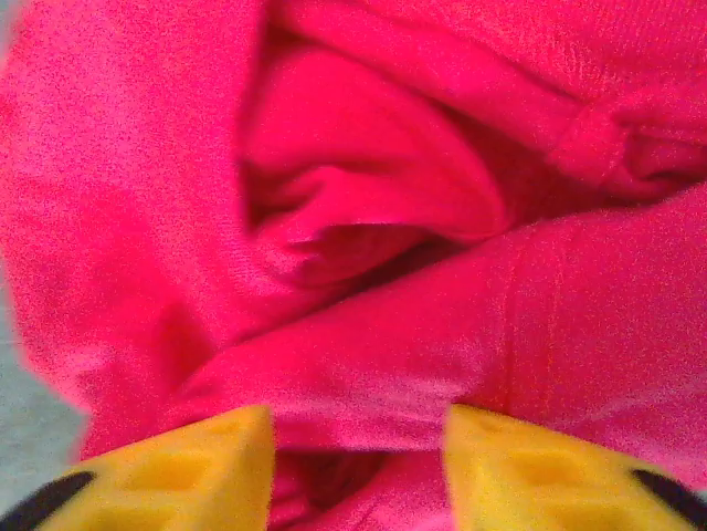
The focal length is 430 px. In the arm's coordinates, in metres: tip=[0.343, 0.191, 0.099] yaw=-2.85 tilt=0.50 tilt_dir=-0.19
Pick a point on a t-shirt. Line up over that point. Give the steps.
T-shirt: at (365, 366)
Going straight down, the gripper lands at: (370, 411)
Gap right in the picture ≈ -0.001 m
Gap up in the picture ≈ 0.012 m
Picture right, in the arm's axes = (cos(yaw), sin(yaw)) = (cos(-2.85), sin(-2.85)) = (-0.958, -0.287)
Picture up, in the arm's axes = (-sin(yaw), cos(yaw)) = (0.287, -0.958)
Move = gap right * picture right + gap up * picture up = -0.001 * (-0.958, -0.287) + 0.012 * (0.287, -0.958) = (0.004, -0.011) m
Target = tip + move = (0.343, 0.191) + (0.004, -0.011) = (0.347, 0.180) m
Length of the move = sqrt(0.004^2 + (-0.011)^2) = 0.012 m
Lined up to begin with (within 0.02 m)? 0.012 < 0.02, so yes
